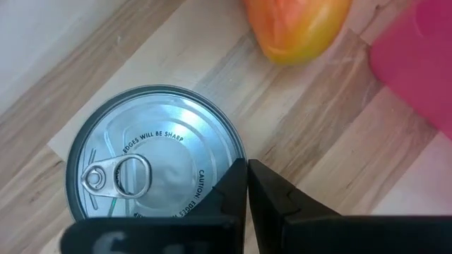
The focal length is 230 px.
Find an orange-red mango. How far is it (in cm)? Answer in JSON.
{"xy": [296, 27], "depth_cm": 9.9}
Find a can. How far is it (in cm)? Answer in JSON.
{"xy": [152, 166], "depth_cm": 11.5}
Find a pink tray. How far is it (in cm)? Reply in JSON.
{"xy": [416, 63], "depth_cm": 11.5}
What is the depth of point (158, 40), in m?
0.136
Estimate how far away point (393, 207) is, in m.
0.132
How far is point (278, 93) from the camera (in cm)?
13.5
